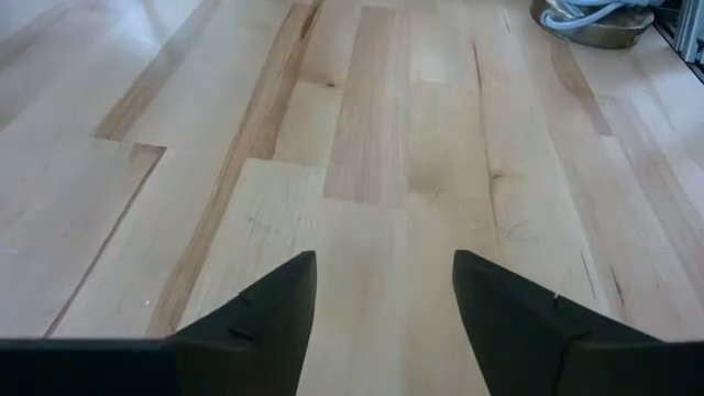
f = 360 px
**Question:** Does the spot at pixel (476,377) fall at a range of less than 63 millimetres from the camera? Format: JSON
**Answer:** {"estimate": false}

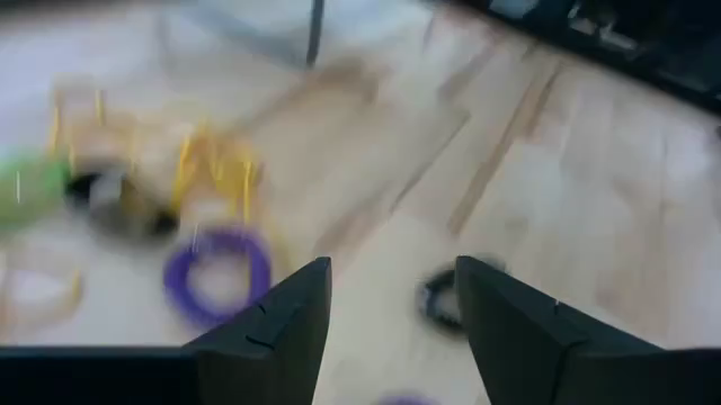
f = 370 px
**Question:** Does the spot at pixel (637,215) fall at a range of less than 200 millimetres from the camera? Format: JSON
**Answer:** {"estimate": false}

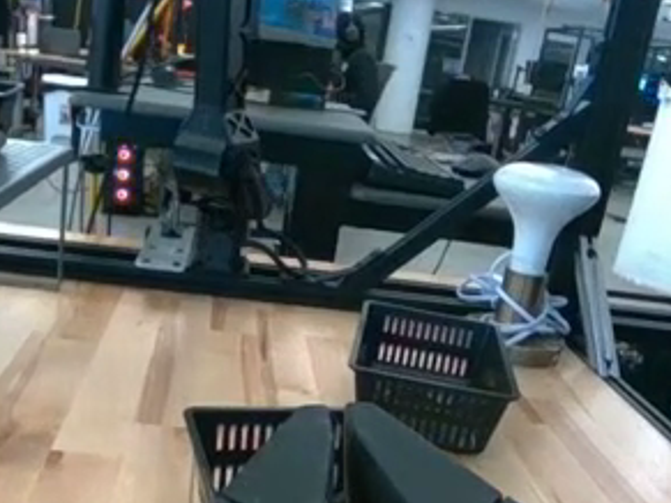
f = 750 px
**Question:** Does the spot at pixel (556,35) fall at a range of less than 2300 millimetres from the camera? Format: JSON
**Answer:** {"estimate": false}

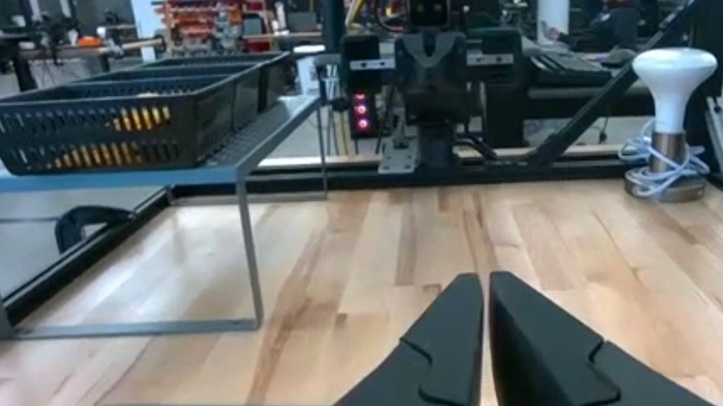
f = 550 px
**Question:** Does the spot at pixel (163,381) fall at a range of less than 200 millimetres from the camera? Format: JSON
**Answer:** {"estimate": false}

